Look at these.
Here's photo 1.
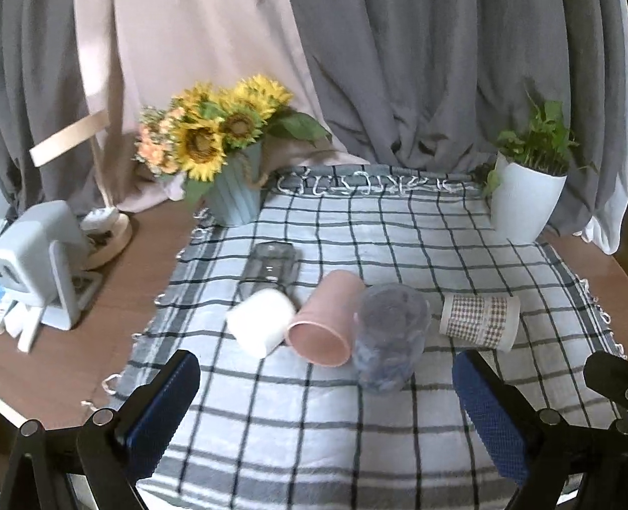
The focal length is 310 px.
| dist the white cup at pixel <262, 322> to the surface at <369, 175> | 42 cm |
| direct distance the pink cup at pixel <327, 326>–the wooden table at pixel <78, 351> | 40 cm |
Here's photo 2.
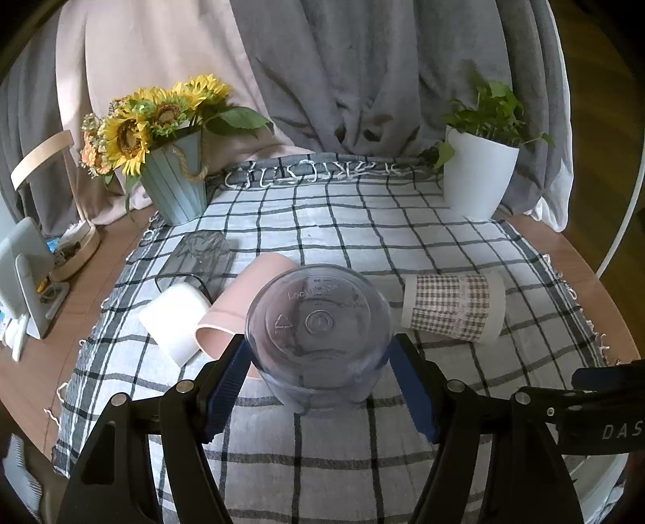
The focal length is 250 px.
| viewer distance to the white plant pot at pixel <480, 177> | 32 cm |
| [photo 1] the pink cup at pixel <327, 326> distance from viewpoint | 30 cm |
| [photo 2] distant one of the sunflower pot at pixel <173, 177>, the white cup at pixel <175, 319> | the sunflower pot |
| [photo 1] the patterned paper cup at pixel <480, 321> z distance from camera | 30 cm |
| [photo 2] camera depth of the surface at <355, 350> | 10 cm |
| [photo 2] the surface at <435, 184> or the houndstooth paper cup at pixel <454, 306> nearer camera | the houndstooth paper cup at pixel <454, 306> |
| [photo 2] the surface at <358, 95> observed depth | 39 cm |
